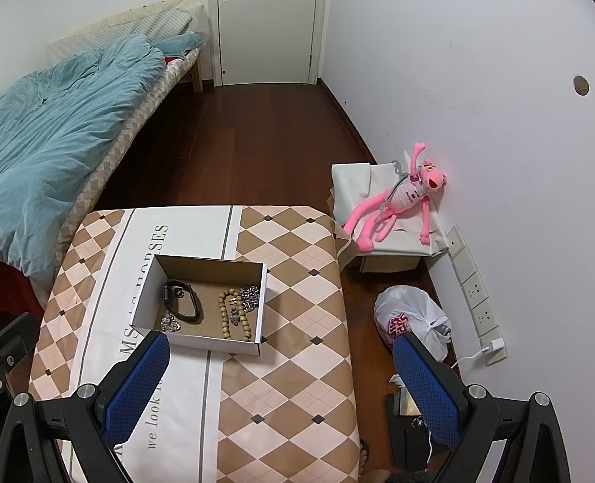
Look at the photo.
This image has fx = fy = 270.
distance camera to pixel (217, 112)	173.8 centimetres
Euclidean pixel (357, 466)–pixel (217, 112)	203.7 centimetres
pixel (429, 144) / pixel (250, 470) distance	104.3 centimetres
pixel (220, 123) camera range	163.3 centimetres
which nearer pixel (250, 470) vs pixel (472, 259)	pixel (250, 470)
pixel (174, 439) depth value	27.0 centimetres
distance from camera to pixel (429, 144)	85.6 centimetres
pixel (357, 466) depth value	27.8 centimetres
